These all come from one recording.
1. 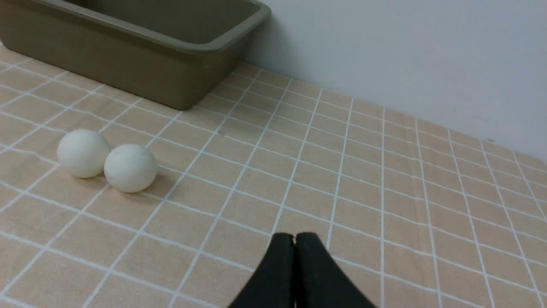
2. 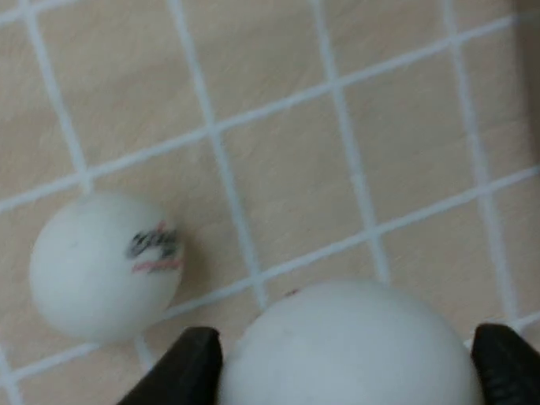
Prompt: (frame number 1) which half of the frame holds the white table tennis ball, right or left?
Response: left

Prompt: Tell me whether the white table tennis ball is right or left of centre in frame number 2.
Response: left

